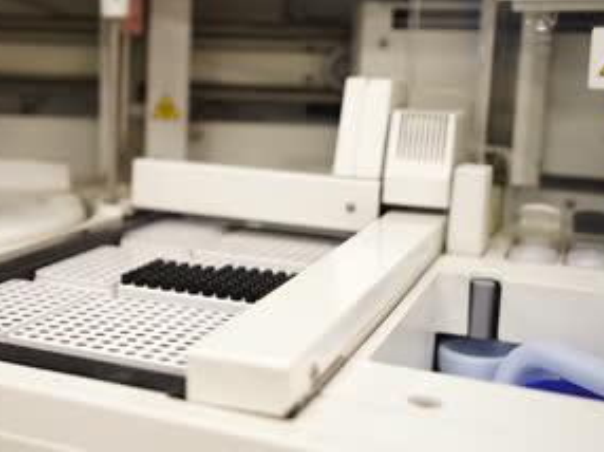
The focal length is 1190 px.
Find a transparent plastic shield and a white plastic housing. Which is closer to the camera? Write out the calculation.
Transparent plastic shield: pixel (461, 43), depth ≈ 143.0 cm
White plastic housing: pixel (313, 319), depth ≈ 94.0 cm
Comparison: 94.0 < 143.0
Closer: white plastic housing
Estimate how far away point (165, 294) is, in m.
1.10
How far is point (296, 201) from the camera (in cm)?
130.6
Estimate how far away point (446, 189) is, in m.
1.28
